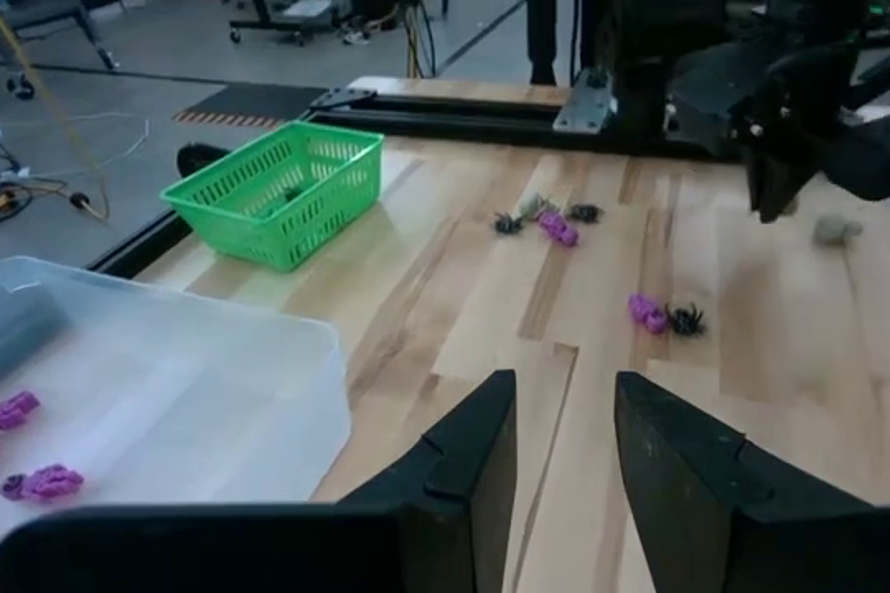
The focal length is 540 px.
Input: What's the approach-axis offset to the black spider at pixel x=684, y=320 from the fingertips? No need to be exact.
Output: Around 9in to go.
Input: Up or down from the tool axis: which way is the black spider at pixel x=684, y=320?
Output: Move the gripper down.
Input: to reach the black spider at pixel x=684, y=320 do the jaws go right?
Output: yep
